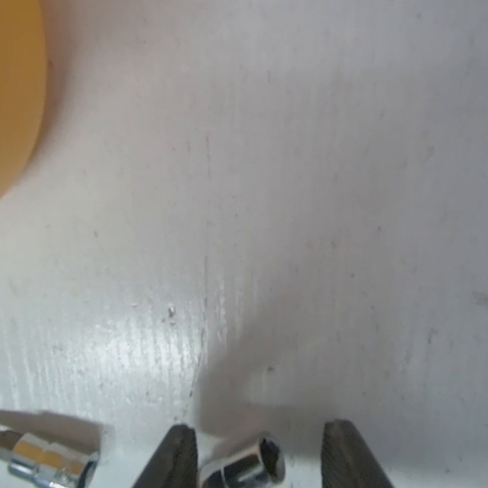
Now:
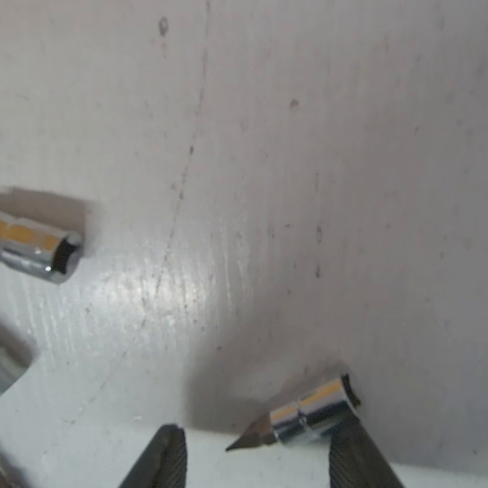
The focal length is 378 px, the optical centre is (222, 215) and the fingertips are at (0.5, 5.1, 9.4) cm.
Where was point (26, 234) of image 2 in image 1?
[57, 459]
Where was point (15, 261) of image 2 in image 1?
[45, 485]
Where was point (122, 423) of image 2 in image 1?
out of view
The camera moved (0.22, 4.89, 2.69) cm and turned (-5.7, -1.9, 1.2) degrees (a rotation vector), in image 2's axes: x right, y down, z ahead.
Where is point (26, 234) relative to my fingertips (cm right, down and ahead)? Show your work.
Same point in image 1: (57, 459)
Lens distortion: small, but non-square pixels can throw off triangulation
Depth: about 8.4 cm
Right of the camera = (x - centre x) * depth / focal length = (26 - 222) * 8.4 / 378 = -4.4 cm
Down from the camera = (y - centre y) * depth / focal length = (234 - 215) * 8.4 / 378 = 0.4 cm
From the fingertips = (right, down, depth) - fingertips = (-4.4, 0.4, 8.4) - (0.5, 5.1, 9.4) = (-4.9, -4.7, -1.0) cm
Is that point where the fingertips would close? no
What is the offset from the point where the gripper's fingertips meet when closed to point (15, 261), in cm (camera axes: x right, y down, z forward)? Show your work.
Same point in image 1: (45, 485)
Lens distortion: small, but non-square pixels can throw off triangulation
Depth: about 8.5 cm
Right of the camera = (x - centre x) * depth / focal length = (15 - 222) * 8.5 / 378 = -4.7 cm
Down from the camera = (y - centre y) * depth / focal length = (261 - 215) * 8.5 / 378 = 1.0 cm
From the fingertips = (right, down, depth) - fingertips = (-4.7, 1.0, 8.5) - (0.5, 5.1, 9.4) = (-5.2, -4.1, -0.9) cm
Is that point where the fingertips would close? no
